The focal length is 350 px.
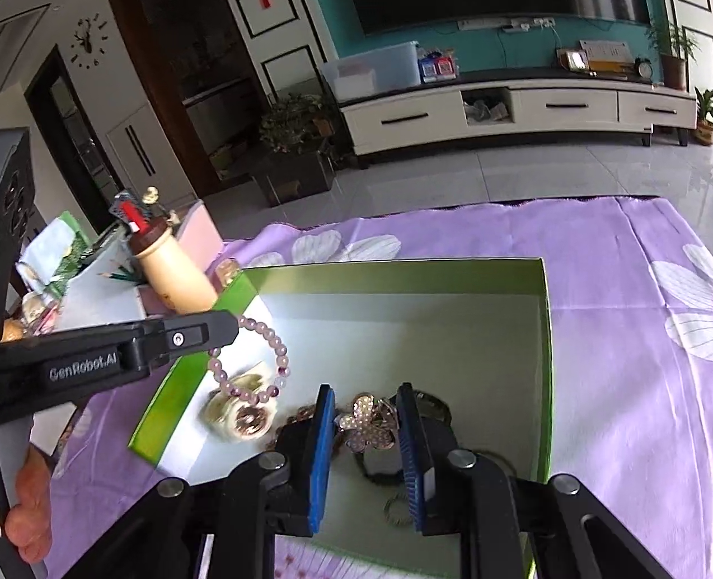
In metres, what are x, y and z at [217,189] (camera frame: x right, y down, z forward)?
(-1.109, -0.805, 2.529)

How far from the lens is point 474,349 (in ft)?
0.86

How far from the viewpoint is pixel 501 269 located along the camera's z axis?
23.2 centimetres

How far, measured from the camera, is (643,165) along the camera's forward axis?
1143 millimetres

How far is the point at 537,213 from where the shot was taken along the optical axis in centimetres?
37.5

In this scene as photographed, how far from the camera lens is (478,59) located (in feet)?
4.88

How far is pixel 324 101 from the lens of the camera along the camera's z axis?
5.400 ft

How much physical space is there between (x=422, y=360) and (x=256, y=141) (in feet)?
11.69

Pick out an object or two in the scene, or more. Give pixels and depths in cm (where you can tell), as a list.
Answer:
- sparkly flower brooch [367, 427]: 11.9 cm
- green box [543, 367]
- pink bead bracelet [256, 357]

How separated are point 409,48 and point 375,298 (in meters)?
1.50

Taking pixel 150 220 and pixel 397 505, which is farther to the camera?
pixel 150 220

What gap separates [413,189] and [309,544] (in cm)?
145.0

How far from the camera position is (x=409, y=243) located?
0.40 meters

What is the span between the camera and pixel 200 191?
8.176 ft

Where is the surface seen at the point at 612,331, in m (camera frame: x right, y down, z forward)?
(0.213, 0.032, 0.228)

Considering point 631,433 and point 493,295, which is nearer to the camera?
point 631,433

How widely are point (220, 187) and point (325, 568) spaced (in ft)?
9.17

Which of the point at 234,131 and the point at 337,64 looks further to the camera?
the point at 234,131
